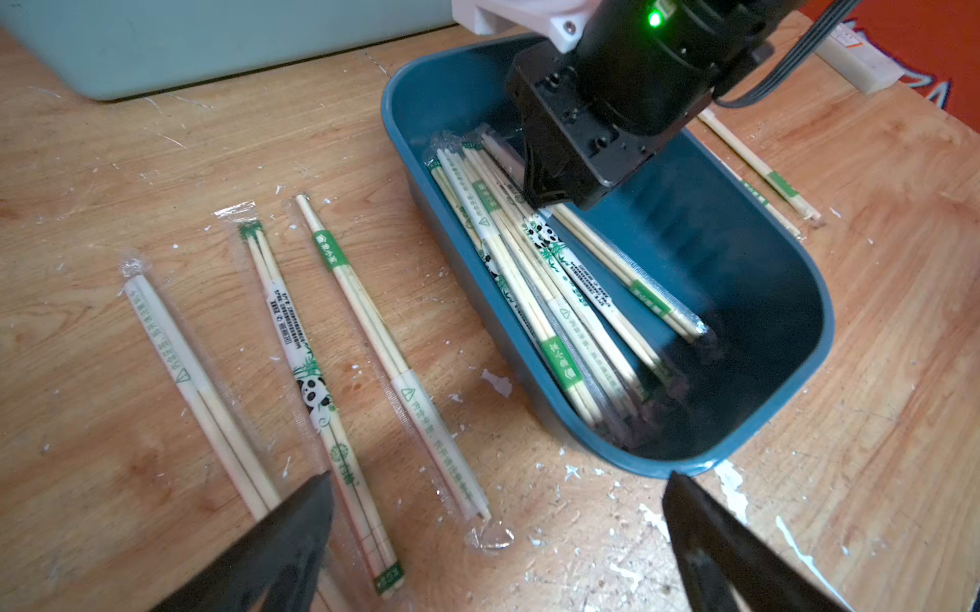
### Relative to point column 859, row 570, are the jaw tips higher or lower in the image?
higher

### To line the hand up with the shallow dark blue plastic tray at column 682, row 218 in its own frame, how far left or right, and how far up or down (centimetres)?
right: 12.4 and up: 2.9

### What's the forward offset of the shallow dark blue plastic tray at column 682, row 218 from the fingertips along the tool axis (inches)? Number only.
6.4

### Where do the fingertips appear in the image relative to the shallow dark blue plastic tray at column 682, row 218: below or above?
below

